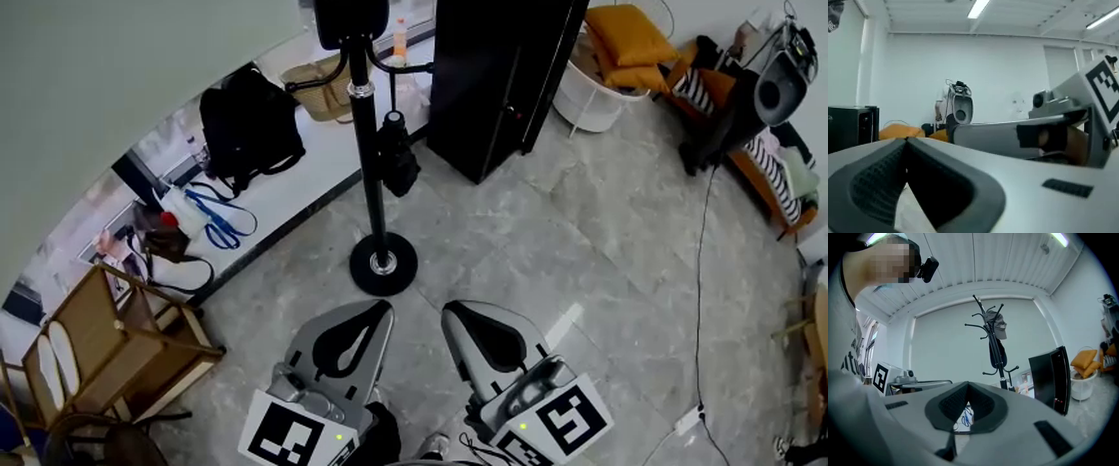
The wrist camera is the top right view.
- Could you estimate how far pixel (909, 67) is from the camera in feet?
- Around 9.7 ft
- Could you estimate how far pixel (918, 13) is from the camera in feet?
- Around 8.1 ft
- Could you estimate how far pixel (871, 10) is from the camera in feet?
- Around 5.5 ft
